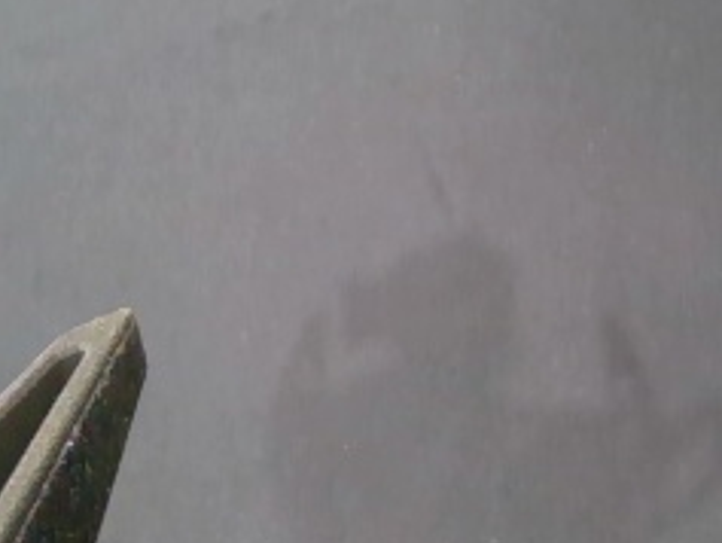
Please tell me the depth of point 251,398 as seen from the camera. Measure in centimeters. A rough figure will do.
That's 35 centimeters.
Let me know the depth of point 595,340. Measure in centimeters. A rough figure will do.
Its depth is about 34 centimeters.
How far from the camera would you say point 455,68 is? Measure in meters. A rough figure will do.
Point 455,68 sits about 0.39 meters away.
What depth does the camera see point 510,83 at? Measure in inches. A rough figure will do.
Around 15 inches.
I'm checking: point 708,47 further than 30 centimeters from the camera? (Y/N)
Y.
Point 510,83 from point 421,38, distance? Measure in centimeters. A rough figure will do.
Around 4 centimeters, point to point.
